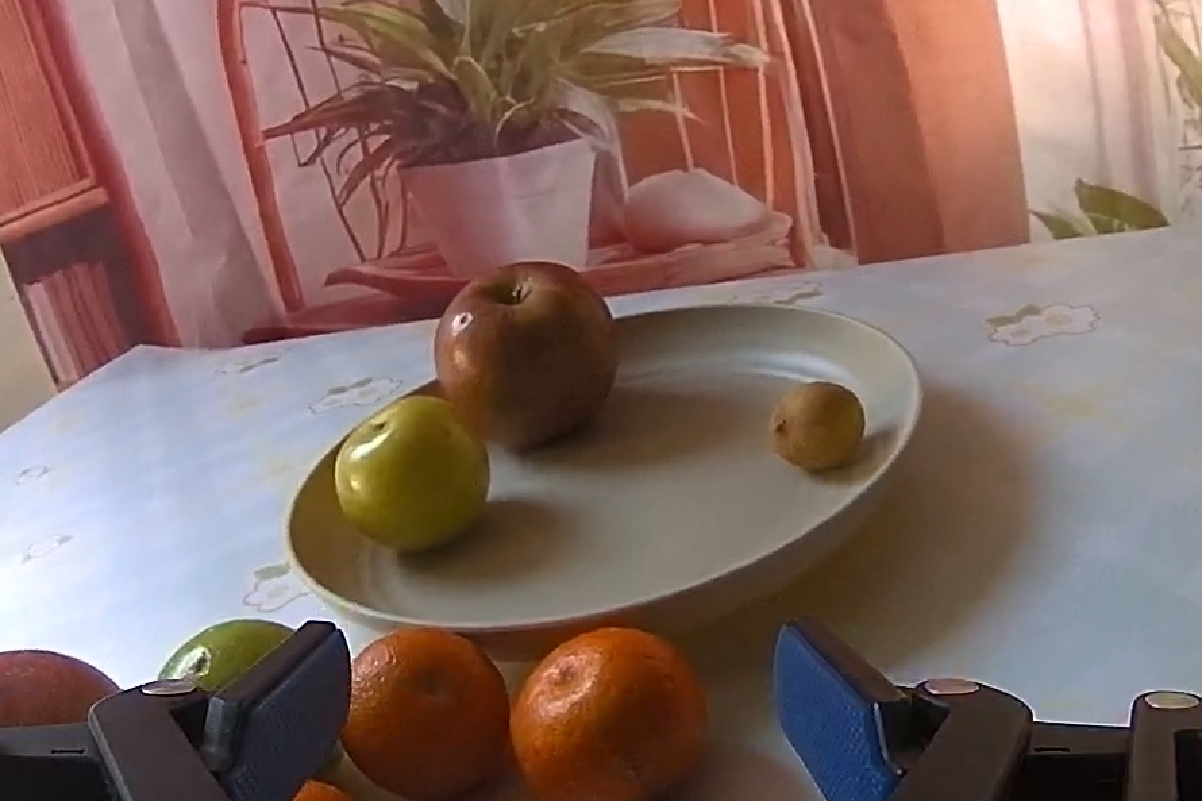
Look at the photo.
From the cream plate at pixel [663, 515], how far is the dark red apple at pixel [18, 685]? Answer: 18.2 cm
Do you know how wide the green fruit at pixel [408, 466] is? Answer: 4.5 cm
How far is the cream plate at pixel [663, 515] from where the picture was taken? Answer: 29.3 cm
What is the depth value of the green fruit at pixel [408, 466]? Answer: 29.3 cm
